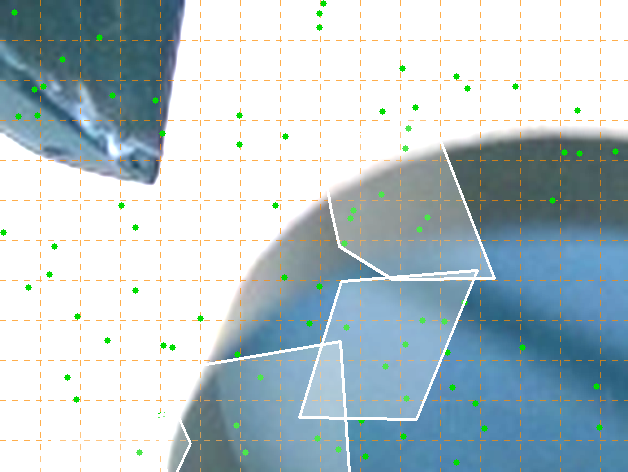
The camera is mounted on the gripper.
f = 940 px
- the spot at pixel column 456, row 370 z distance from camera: 19.9cm.
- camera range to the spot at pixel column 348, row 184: 17.7cm.
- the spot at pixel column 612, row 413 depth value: 19.9cm.
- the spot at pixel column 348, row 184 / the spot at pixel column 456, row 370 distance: 5.0cm.
